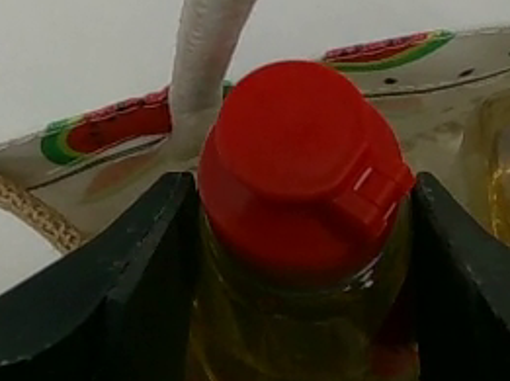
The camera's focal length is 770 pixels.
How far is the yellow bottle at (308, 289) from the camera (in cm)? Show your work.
Physical size ≈ 3.7 cm
Edges: (200, 289), (407, 289)
Size in pixels = 407 - 200 = 207 px
Depth = focal length × physical size / size in pixels = 770 × 3.7 / 207 = 13.8 cm
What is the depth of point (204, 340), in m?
0.148
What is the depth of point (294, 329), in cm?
13.1
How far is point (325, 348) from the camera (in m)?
0.135
